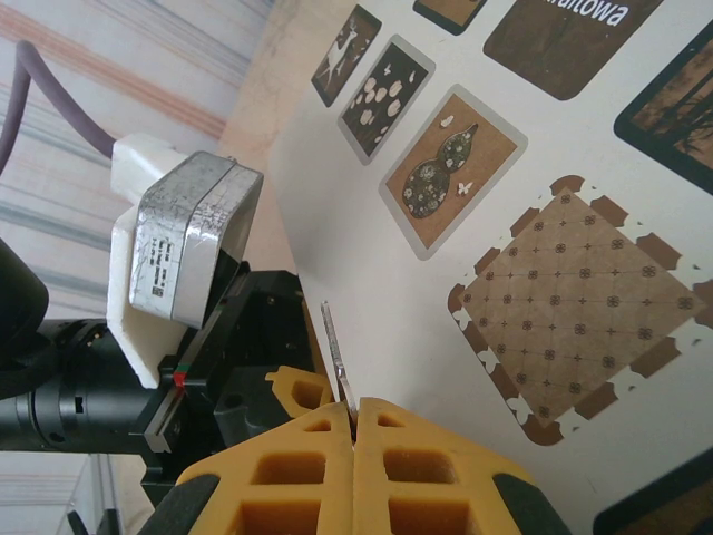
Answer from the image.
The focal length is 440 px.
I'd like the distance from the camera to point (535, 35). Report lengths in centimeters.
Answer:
11 cm.
